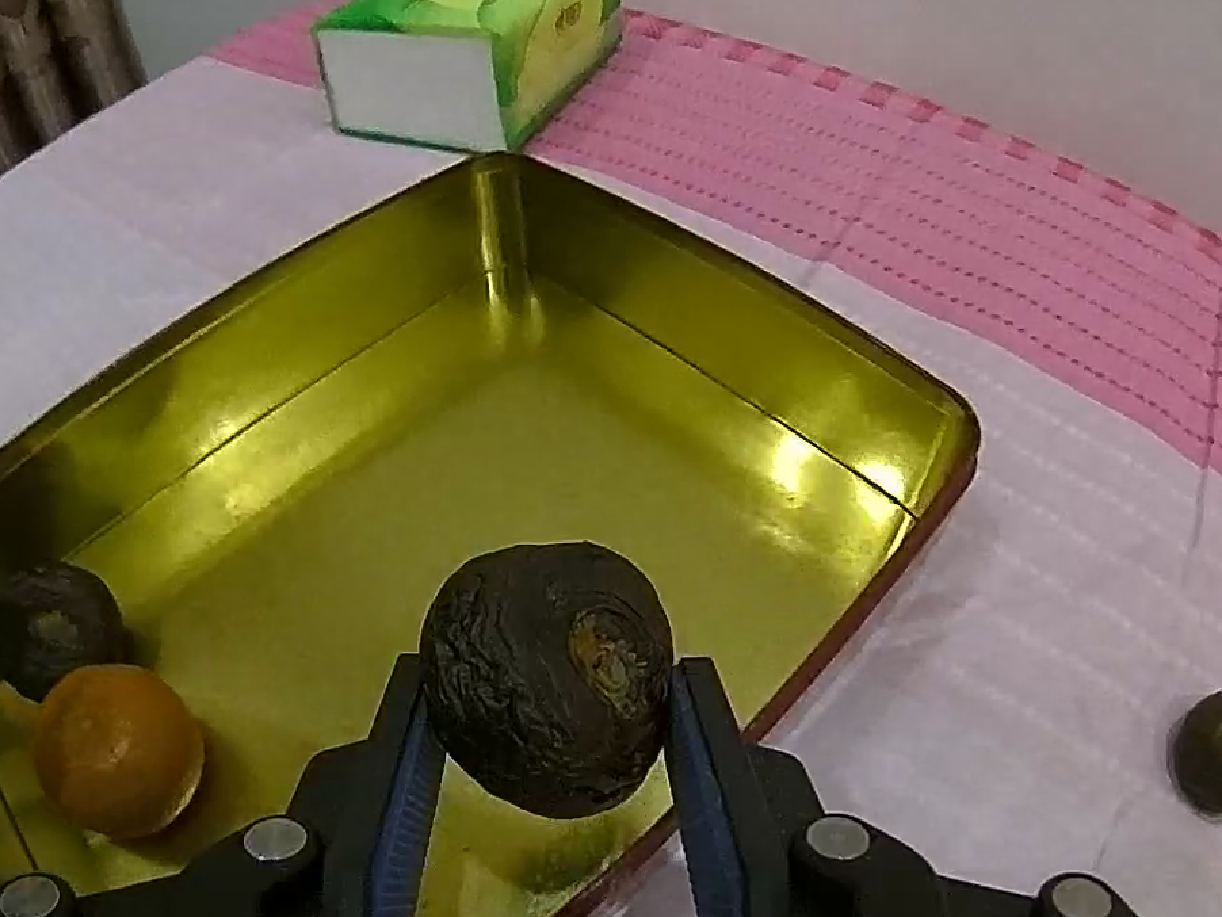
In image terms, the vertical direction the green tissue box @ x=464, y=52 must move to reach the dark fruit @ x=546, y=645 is down.
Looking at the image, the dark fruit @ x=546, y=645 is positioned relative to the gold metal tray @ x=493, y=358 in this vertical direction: down.
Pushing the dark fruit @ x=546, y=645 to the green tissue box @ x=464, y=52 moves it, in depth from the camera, farther
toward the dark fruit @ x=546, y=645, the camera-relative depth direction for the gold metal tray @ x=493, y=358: closer
